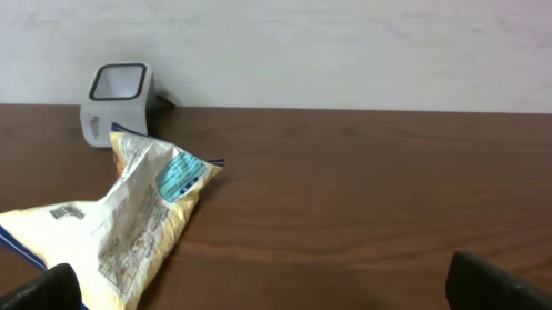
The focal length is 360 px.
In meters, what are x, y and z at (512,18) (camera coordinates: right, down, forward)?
(0.338, -0.196, 0.535)

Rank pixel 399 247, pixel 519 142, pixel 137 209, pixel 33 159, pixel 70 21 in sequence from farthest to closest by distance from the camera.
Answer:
pixel 70 21 → pixel 519 142 → pixel 33 159 → pixel 399 247 → pixel 137 209

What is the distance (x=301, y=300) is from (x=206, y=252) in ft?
0.318

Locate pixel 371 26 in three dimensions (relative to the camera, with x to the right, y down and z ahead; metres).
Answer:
(0.141, -0.191, 0.545)

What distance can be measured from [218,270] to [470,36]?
0.497 meters

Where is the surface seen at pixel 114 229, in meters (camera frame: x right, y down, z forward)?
(-0.132, 0.061, 0.287)

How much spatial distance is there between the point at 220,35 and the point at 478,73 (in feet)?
1.328

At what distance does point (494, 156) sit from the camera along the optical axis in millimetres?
481

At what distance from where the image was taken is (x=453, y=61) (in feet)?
1.863

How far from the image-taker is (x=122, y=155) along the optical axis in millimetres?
331

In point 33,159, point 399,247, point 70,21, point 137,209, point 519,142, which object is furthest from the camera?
point 70,21

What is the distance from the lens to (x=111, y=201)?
0.286 meters

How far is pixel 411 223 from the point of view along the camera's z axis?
362 mm

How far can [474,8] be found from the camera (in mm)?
529

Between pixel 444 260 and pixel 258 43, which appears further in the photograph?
pixel 258 43

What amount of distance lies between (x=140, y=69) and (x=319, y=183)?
1.012 ft

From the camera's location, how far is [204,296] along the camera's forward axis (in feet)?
0.928

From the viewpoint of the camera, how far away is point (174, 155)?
350 millimetres

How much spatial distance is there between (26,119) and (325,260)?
0.542m

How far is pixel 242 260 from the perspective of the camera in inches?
12.47

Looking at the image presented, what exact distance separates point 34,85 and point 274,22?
0.433m

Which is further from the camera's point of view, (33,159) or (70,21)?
(70,21)

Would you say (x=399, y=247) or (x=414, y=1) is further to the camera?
(x=414, y=1)
